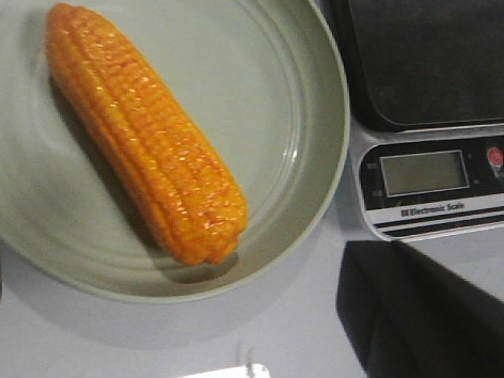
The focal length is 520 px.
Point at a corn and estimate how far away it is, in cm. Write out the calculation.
Pixel: (187, 194)
Edges: (63, 3), (225, 256)
Span in the image = √((225 - 63)² + (256 - 3)²) = 300 px
Actual span ≈ 13.1 cm
Depth = focal length · actual span / span in the image = 520 · 13.1 / 300 = 22.7 cm
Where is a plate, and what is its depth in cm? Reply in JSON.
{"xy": [222, 20], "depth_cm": 28.6}
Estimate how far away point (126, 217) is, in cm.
24.5
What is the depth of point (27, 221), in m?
0.223
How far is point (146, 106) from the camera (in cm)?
22.1
